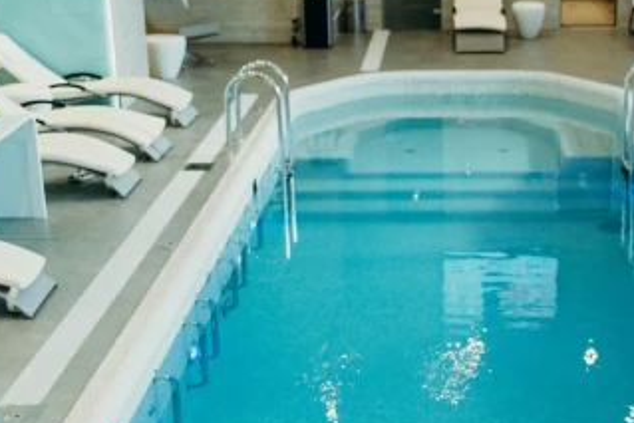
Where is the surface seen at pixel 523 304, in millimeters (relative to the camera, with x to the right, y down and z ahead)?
(1322, 596, 8669)

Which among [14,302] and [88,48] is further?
[88,48]

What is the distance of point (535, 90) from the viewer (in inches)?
582

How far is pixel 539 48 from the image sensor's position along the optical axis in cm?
1667

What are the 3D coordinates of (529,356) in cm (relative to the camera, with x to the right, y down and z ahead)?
(123, 84, 780)

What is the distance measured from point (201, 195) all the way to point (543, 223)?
259cm

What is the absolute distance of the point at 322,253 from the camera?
990 centimetres

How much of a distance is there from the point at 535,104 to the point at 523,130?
1.17m

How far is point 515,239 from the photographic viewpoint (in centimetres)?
1006

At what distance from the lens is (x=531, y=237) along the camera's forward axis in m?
10.1

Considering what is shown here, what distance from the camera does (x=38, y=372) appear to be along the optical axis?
6.85 m

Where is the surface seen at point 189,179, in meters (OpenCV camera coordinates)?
(-0.96, -0.24, 10.66)

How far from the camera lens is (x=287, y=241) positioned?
33.6ft

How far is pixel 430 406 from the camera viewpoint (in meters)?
7.16

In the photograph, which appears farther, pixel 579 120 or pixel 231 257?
pixel 579 120

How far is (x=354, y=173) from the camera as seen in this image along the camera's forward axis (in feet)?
39.7

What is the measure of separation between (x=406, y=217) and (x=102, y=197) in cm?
230

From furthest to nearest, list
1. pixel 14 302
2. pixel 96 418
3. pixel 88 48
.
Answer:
pixel 88 48 > pixel 14 302 > pixel 96 418

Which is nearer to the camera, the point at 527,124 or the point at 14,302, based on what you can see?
the point at 14,302

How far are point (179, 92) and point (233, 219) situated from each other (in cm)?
309

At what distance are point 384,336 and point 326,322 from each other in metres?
0.47

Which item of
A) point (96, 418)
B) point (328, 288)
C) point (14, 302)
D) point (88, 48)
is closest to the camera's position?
point (96, 418)

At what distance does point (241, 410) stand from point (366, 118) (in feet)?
23.9
